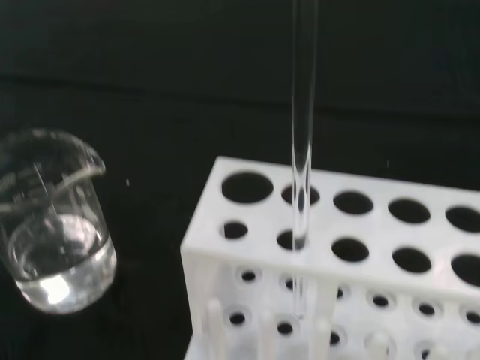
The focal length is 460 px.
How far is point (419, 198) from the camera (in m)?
0.249
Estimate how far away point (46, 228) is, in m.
0.271
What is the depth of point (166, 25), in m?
0.611
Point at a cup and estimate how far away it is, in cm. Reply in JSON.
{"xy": [53, 225], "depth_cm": 27.1}
